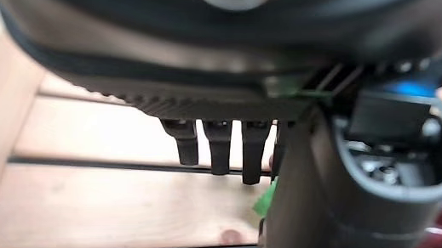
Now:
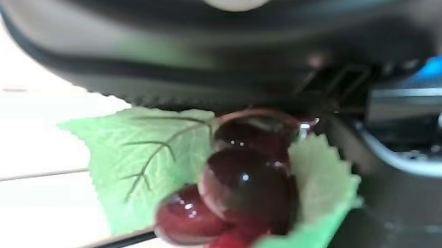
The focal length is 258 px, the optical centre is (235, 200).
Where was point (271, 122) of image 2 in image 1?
moved
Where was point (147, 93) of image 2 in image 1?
on the gripper
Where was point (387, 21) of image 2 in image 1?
on the gripper
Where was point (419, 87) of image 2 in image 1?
moved
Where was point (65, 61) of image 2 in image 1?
on the gripper
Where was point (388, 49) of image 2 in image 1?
on the gripper
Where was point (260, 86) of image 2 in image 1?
on the gripper
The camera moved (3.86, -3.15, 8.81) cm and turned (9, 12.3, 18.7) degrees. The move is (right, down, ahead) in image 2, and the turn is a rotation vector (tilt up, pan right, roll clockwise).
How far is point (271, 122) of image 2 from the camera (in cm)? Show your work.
In image 1: it moved, so can't triangulate
Depth: about 6.5 cm
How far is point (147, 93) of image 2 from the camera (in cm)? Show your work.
In image 1: it moves with the camera, so can't triangulate
Depth: about 5.9 cm
